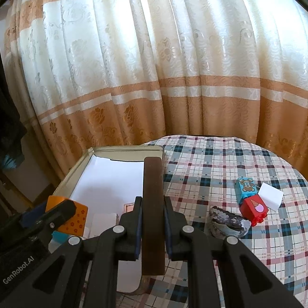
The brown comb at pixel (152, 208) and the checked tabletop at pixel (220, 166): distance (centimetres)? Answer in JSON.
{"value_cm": 26.2}
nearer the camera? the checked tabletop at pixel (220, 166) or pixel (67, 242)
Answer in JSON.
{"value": "pixel (67, 242)"}
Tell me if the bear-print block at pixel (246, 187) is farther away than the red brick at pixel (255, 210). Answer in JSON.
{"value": true}
